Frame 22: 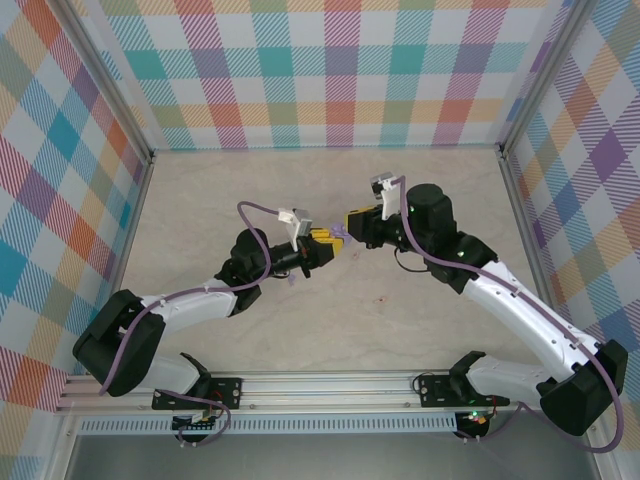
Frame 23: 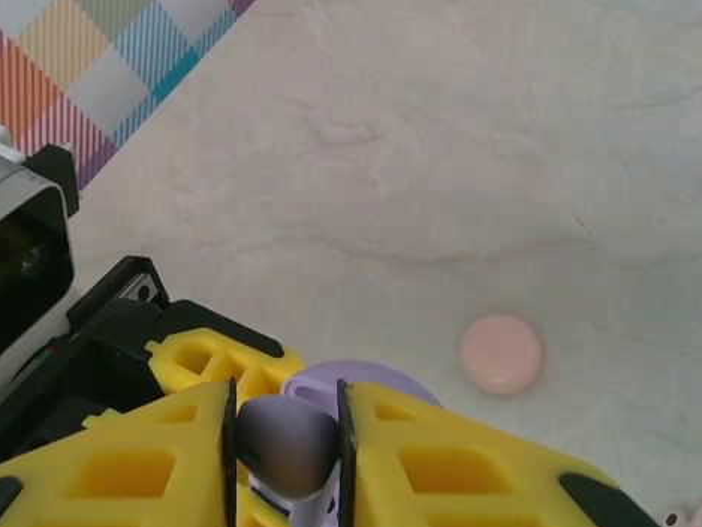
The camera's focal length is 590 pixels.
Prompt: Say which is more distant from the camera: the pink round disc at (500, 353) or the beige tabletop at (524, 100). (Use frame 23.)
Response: The beige tabletop.

